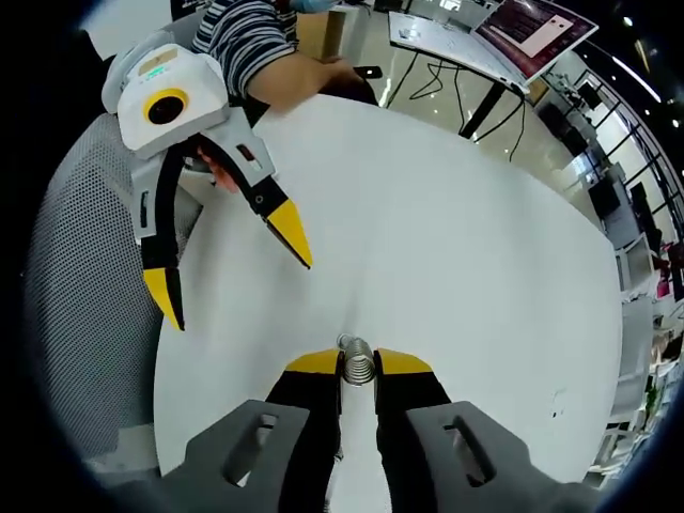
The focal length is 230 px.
**Question:** Let me know whether the spot at pixel x=315, y=344 is farther from the camera than 30 cm. Yes or no?
**Answer:** no

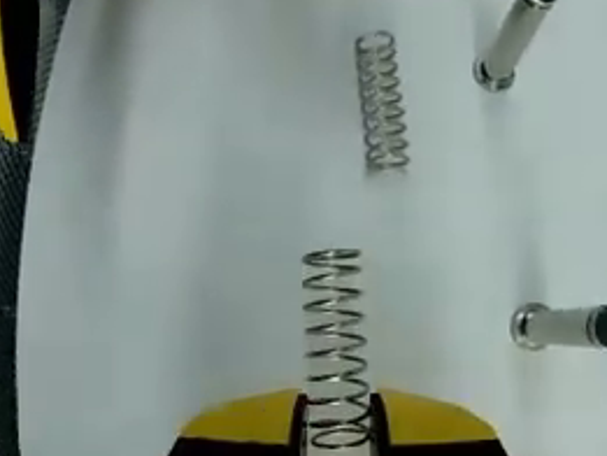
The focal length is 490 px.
**Question:** Let me know whether the spot at pixel x=59, y=187 is farther from the camera than 9 cm. Yes or no?
**Answer:** yes

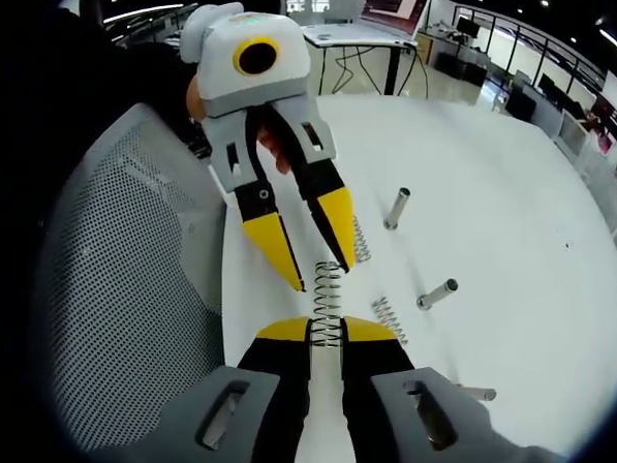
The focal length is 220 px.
**Question:** Let me know whether the spot at pixel x=270, y=141 is farther from the camera than 30 cm. Yes or no?
**Answer:** no

